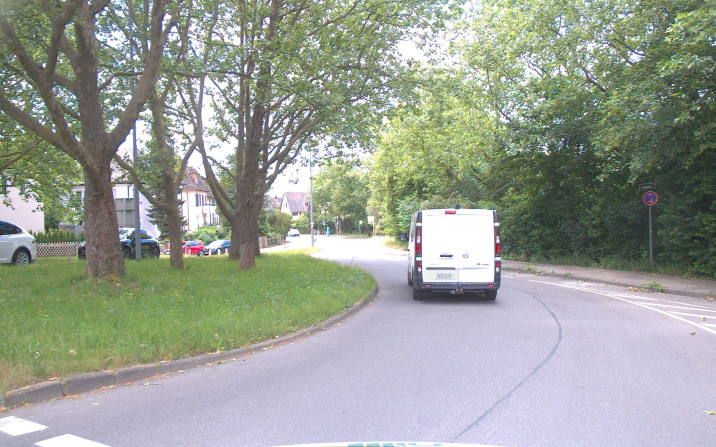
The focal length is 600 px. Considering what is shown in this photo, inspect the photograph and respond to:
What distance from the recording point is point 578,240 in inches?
922

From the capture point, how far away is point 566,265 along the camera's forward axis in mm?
22454

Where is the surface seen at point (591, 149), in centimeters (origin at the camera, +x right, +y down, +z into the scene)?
(757, -225, 2001)

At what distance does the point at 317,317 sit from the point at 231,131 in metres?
23.1

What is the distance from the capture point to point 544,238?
85.1 ft

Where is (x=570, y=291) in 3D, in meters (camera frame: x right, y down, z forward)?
(5.16, 1.70, 15.03)

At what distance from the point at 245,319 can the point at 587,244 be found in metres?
18.2

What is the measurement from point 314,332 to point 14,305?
14.2ft

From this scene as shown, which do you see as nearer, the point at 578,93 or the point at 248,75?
the point at 248,75

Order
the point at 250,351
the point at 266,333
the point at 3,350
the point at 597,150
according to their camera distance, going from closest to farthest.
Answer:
1. the point at 3,350
2. the point at 250,351
3. the point at 266,333
4. the point at 597,150

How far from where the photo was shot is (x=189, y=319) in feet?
27.3

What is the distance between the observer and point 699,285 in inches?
606

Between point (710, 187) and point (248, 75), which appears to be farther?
point (710, 187)

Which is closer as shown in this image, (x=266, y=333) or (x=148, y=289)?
(x=266, y=333)

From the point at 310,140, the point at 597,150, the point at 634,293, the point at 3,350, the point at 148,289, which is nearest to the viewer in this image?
the point at 3,350

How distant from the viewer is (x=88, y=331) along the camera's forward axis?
6.70m

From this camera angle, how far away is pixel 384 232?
72230 millimetres

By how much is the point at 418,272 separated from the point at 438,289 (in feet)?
2.07

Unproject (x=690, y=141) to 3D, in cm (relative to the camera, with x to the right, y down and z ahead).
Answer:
(897, -205, 1652)

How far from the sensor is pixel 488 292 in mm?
12644

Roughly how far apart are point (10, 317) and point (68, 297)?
98.5 inches

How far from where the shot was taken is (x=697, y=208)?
17.7m

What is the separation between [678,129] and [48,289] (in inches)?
658
